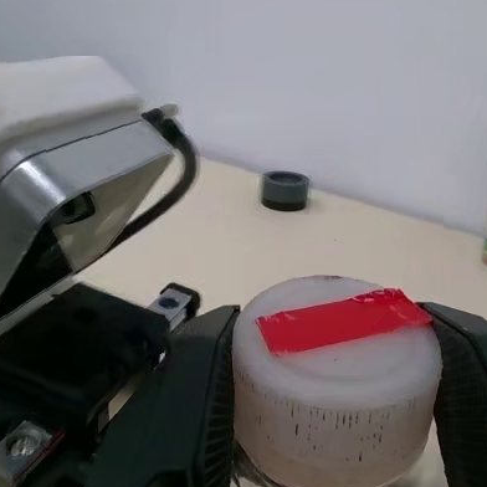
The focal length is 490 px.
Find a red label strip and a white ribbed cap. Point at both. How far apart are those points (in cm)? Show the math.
Red label strip: at (382, 311), depth ≈ 9.3 cm
White ribbed cap: at (332, 420), depth ≈ 7.9 cm
Difference in the image plane ≈ 2.0 cm
Depth difference = 9.3 - 7.9 = 1.4 cm
Straight-line distance = √(difference in the image plane² + depth difference²) = √(2.0² + 1.4²) = 2.4 cm
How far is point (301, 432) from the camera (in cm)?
8.2
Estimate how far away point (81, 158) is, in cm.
9.3
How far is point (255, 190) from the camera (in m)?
0.699
